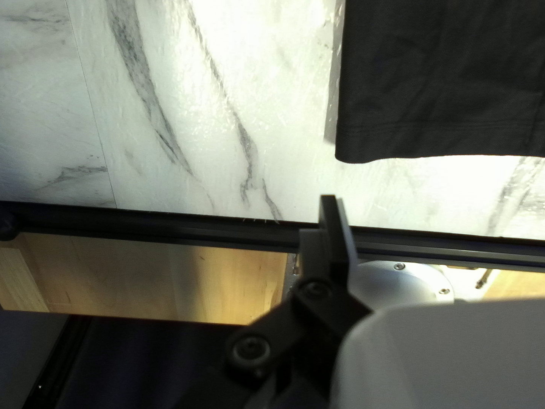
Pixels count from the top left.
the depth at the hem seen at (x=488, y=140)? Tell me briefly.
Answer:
From the lens, the hem seen at (x=488, y=140) is about 264 millimetres away.
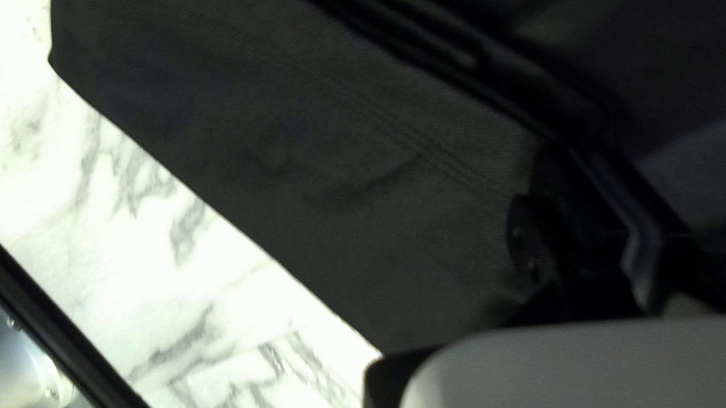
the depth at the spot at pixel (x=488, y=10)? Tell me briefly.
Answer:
From the lens, the spot at pixel (x=488, y=10) is about 166 millimetres away.
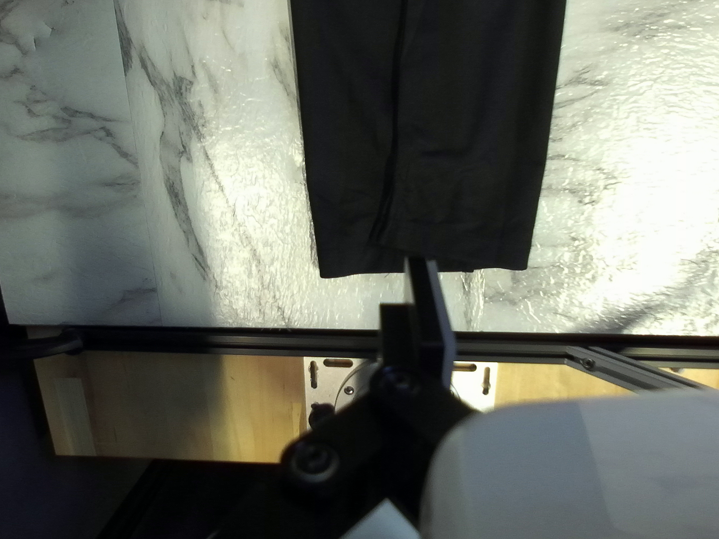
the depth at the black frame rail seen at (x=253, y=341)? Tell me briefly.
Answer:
From the lens, the black frame rail seen at (x=253, y=341) is about 521 millimetres away.
